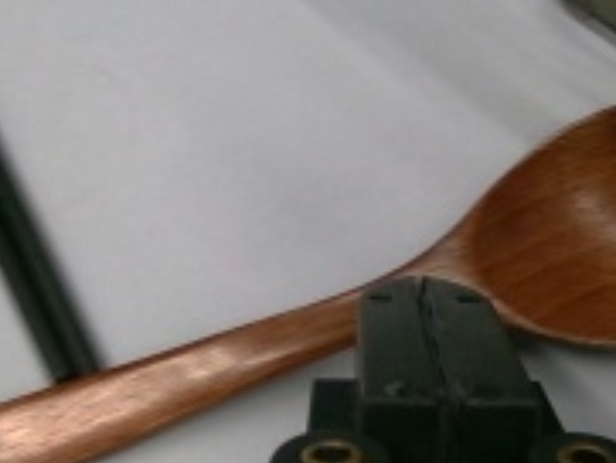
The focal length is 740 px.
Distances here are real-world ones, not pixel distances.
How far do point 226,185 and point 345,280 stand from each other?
0.104ft

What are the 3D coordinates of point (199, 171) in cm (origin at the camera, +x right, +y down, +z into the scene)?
(-2.1, -1.1, 14.7)

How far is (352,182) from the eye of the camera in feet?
0.462

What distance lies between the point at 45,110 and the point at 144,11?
3.2 cm

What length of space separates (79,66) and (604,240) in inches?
4.51

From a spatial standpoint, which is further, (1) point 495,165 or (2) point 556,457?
(1) point 495,165

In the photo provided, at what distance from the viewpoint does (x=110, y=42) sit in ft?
0.552

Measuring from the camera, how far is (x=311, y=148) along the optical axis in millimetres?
146

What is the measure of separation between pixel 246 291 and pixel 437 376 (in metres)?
0.063

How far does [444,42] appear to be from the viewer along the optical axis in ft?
0.507

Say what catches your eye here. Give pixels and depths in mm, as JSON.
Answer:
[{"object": "brown wooden spoon", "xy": [576, 236], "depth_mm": 116}]

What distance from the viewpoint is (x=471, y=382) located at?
2.85 inches

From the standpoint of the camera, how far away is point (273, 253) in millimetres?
135

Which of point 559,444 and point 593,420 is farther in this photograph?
point 593,420

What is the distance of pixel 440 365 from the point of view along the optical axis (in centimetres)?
7.6

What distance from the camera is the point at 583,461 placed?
6.6 cm

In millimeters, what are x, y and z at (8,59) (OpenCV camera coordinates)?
(-66, -38, 170)

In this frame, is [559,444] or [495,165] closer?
[559,444]
